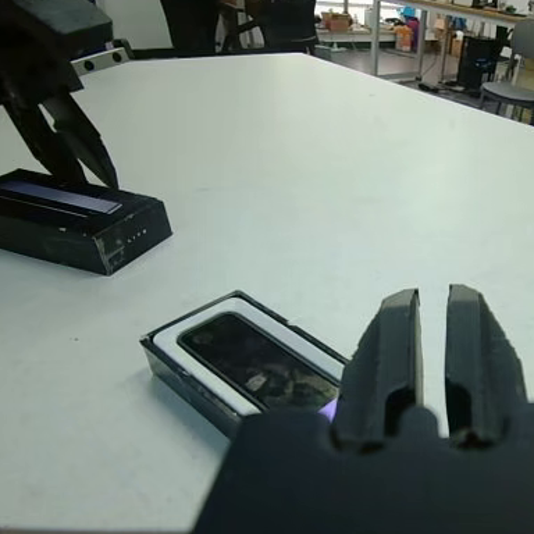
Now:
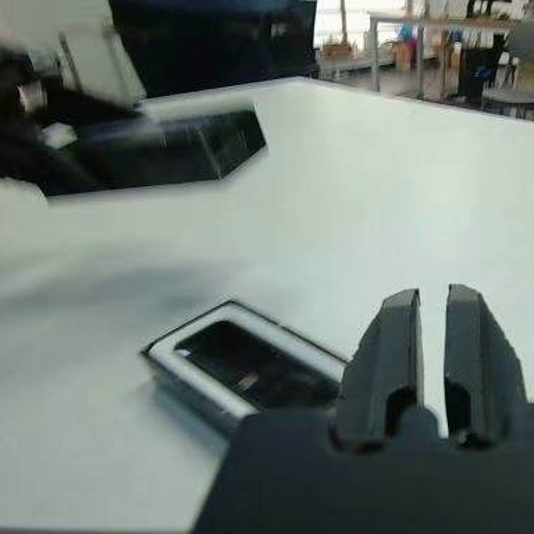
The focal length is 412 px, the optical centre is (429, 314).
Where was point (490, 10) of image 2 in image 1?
[496, 2]
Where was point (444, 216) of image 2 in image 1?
[447, 219]
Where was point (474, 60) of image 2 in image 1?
[476, 50]
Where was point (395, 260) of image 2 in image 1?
[398, 262]
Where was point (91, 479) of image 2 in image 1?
[86, 469]
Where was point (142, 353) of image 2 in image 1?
[143, 342]
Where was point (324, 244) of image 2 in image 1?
[326, 237]
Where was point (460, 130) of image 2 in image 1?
[464, 128]
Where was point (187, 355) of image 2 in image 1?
[189, 347]
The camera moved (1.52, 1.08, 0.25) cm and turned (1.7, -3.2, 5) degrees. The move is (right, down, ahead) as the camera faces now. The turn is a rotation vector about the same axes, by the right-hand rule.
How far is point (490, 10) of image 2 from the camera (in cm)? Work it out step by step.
In image 1: (496, 2)
Lens distortion: small
Without the rotation = (496, 2) rotated by (-1.7, 3.2, -5) degrees = (491, 13)
Disparity in y = 13 - 10 = 3 px, too small to triangulate
Depth by eye ~ 373.2 cm
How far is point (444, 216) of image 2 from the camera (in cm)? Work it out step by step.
In image 1: (447, 219)
Lens distortion: small
Without the rotation = (447, 219) rotated by (-1.7, 3.2, -5) degrees = (462, 229)
Disparity in x = 462 - 444 = 18 px
Pixels from centre = 462 - 429 = 33 px
Depth = (focal length * move right - pixels from centre * move ahead) / disparity = (412 * 1.52 - 33 * 0.25) / 18 = (626.24 - 8.25) / 18 = 617.99 / 18 = 34.3 cm
